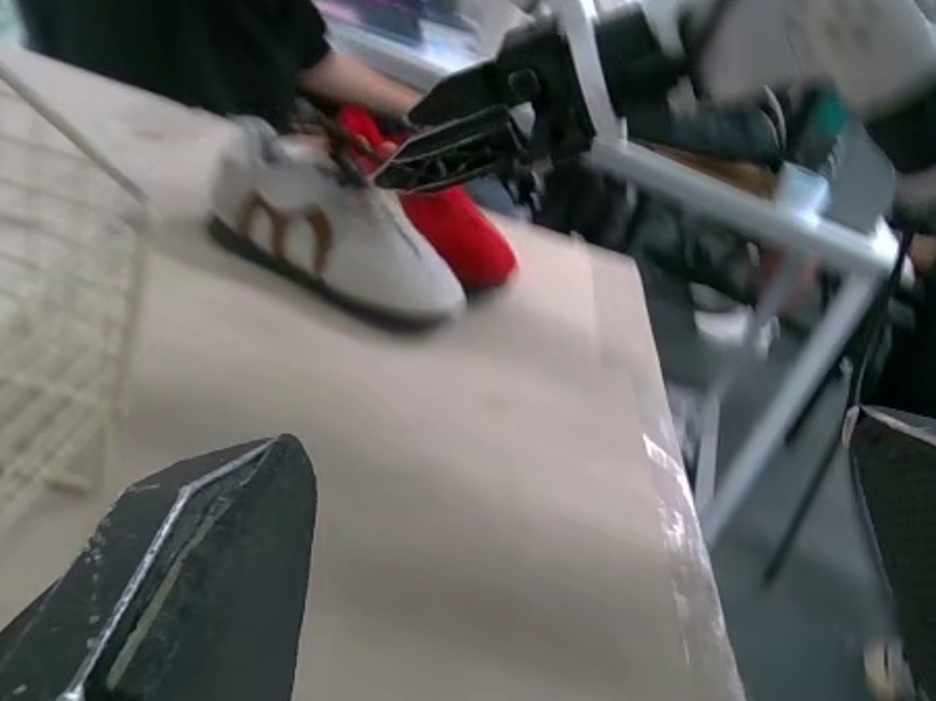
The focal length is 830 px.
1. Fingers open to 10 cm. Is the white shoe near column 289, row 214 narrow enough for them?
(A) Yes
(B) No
A
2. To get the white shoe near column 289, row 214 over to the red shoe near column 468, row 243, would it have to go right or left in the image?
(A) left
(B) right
B
